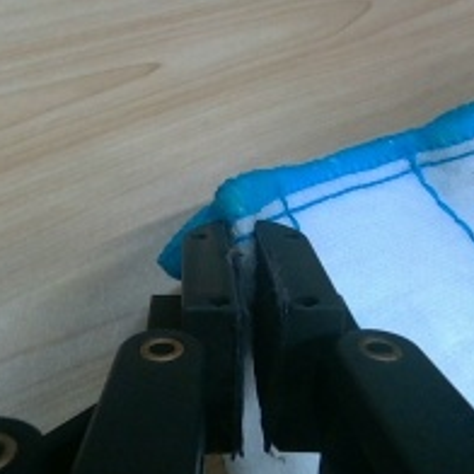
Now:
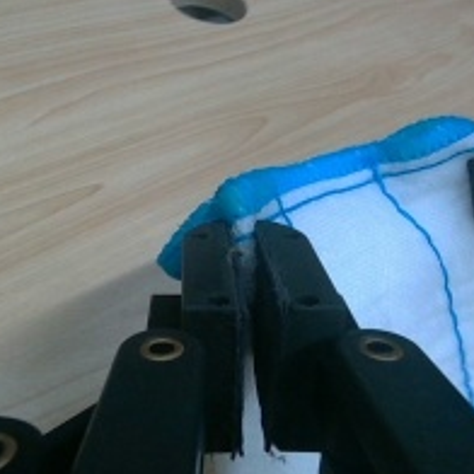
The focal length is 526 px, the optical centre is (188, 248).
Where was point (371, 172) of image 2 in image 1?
moved
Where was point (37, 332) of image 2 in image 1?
[70, 249]
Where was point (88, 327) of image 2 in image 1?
[139, 248]
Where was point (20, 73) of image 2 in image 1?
out of view
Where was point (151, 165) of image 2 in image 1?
[224, 45]
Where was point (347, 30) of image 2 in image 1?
out of view
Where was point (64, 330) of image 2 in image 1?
[106, 249]
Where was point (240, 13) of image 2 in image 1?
out of view
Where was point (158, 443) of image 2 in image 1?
on the gripper
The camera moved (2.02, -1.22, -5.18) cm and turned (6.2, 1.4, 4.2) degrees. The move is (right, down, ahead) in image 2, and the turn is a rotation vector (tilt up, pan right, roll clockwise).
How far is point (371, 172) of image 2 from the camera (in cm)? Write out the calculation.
In image 1: it moved, so can't triangulate
Depth by eye ~ 13.4 cm
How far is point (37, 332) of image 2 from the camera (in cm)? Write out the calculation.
In image 1: (70, 249)
Lens distortion: small
Corrected for the turn = (70, 249) rotated by (-6.2, -1.4, -4.2) degrees = (58, 316)
Disparity in x = 58 - 37 = 21 px
Pixels from centre = 58 - 188 = -130 px
Depth = (focal length * move right - pixels from centre * move ahead) / disparity = (526 * 2.02 - (-130) * (-5.18)) / 21 = (1062.52 - 673.4) / 21 = 389.12 / 21 = 18.5 cm
